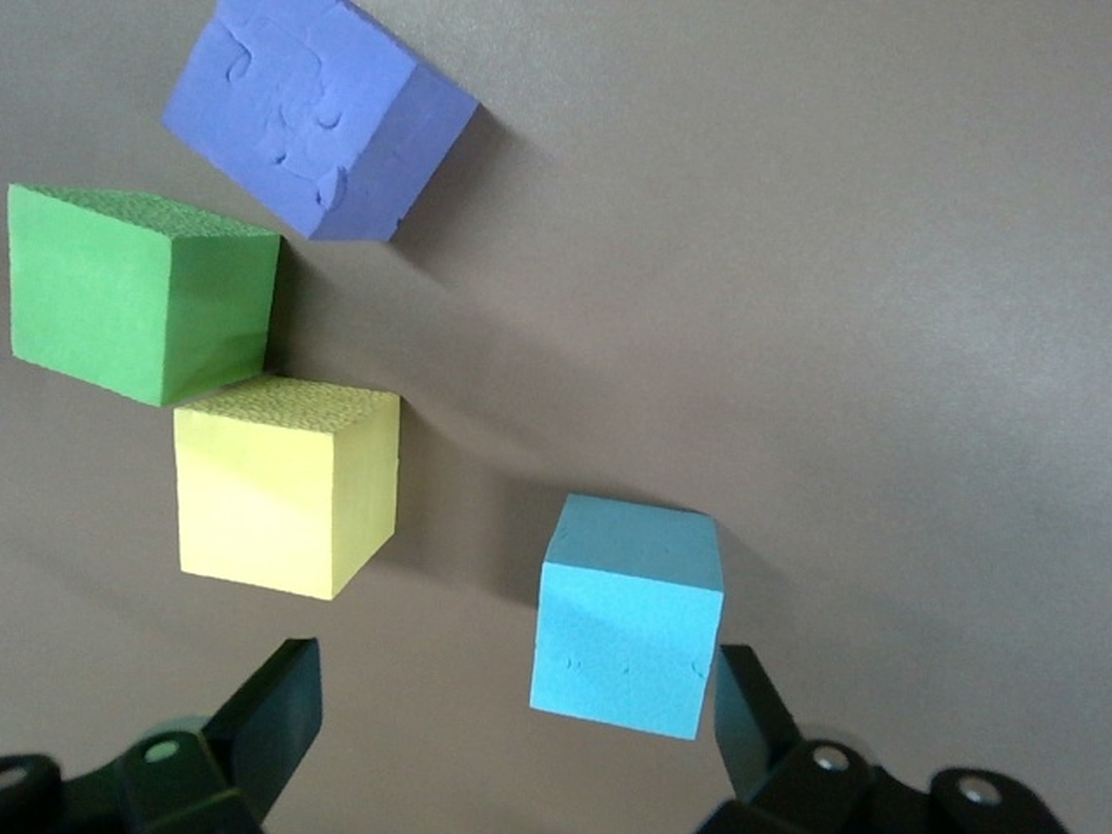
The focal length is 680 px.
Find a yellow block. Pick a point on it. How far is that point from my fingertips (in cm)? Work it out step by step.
Where the fingertips would meet: pixel (519, 679), depth ≈ 16.4 cm
Yellow block: pixel (289, 487), depth ≈ 23.1 cm
Ahead = object depth - fingertip depth = 23.1 - 16.4 = 6.7 cm
Right of the fingertips ≈ -8.3 cm
Down from the fingertips ≈ -4.1 cm
Distance = √(ahead² + right² + down²) = √(6.7² + (-8.3)² + (-4.1)²) = 11.4 cm
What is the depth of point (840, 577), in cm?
26.8
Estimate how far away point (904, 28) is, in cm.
21.4
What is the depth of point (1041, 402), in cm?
23.8
